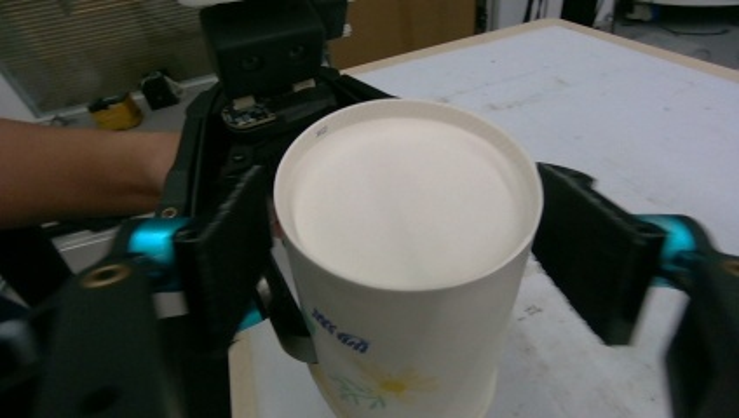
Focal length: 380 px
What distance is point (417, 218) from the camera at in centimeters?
8.3 cm

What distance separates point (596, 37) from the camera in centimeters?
52.4 cm

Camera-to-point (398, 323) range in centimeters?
7.7 cm

